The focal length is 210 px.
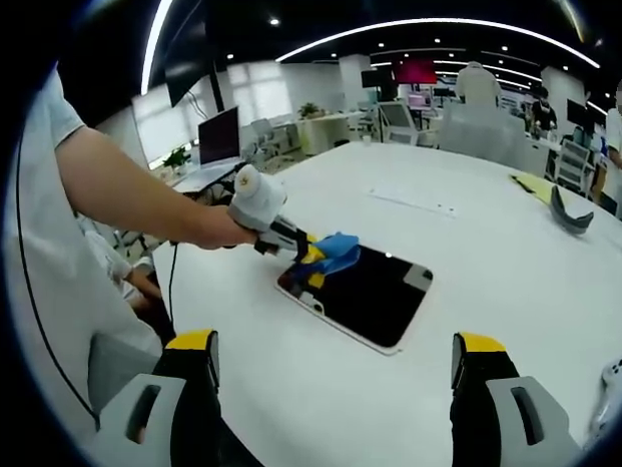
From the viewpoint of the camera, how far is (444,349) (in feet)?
0.641

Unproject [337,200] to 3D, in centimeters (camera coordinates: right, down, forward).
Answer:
(7.1, -9.0, 57.4)

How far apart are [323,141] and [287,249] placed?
157.30 inches

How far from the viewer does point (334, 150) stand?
1.078 metres

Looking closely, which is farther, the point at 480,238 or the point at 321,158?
the point at 321,158

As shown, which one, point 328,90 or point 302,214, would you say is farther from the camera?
point 328,90

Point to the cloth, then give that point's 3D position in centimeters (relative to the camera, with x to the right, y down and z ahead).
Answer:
[337,251], at (4.5, 3.0, 36.3)

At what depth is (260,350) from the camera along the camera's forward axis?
259 mm

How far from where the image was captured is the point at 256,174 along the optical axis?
253mm

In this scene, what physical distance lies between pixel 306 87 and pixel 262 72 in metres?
1.333

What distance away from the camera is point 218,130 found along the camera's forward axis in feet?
2.691

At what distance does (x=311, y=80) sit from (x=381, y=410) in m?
6.333

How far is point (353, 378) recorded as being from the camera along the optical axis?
0.202m

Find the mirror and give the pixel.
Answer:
(369, 293)

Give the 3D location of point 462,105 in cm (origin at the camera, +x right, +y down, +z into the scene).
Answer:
(71.2, -63.4, 68.0)

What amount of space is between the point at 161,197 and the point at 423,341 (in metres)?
0.379

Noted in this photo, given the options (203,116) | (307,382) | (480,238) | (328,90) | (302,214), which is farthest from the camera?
(328,90)

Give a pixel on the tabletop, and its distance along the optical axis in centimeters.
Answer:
(475, 256), 29.8 centimeters

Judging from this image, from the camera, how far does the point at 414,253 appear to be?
34.9cm

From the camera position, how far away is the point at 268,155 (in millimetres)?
4156
